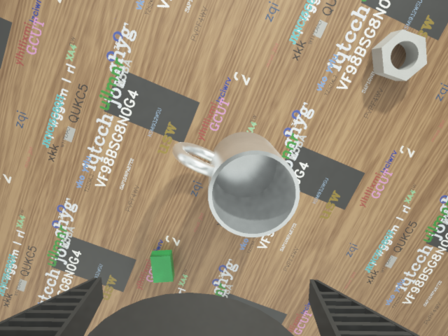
The mug near (245, 183) sits 348 millimeters from the camera.
Looking through the camera, the block near (162, 266) is about 359 millimeters away.
The 3D distance between the mug near (245, 183) and the block near (162, 266) comes to 124 millimeters.
Comparing the spot at pixel (293, 174) and the spot at pixel (436, 66), the more distant object is the spot at pixel (436, 66).
Of the spot at pixel (320, 225) and the nut near (411, 59), the shallower in depth is the nut near (411, 59).
The spot at pixel (250, 140) has a depth from the camera of 290 millimeters.
The scene depth at the spot at pixel (344, 40) is 319 millimeters.
